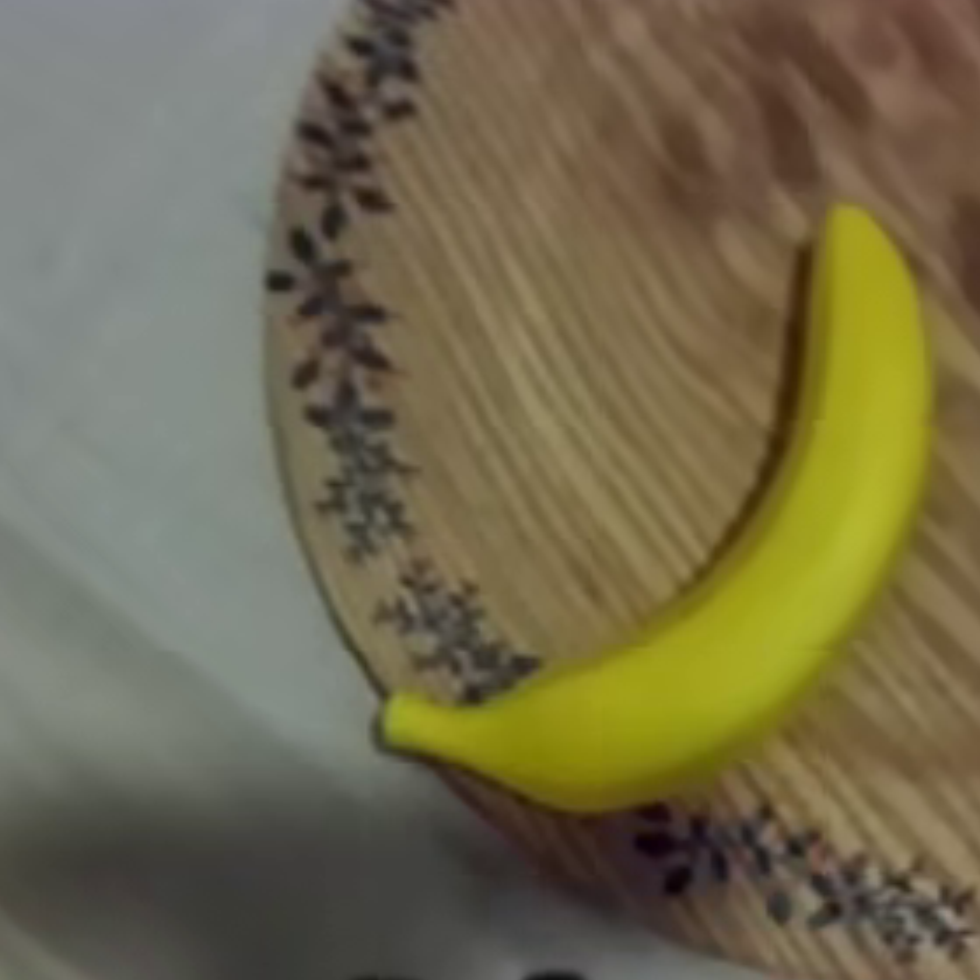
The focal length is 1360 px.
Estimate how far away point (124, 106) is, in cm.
34.4
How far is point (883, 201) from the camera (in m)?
0.30
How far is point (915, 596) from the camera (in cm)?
30.7
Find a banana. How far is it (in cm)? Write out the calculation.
Position in the image: (642, 715)
Edge pixels: (514, 789), (926, 335)
Size in the image = sqrt((926 - 514)^2 + (789 - 335)^2) = 613 px
True size: about 14.4 cm
Distance = focal length * true size / size in the image = 1360 * 14.4 / 613 = 31.9 cm
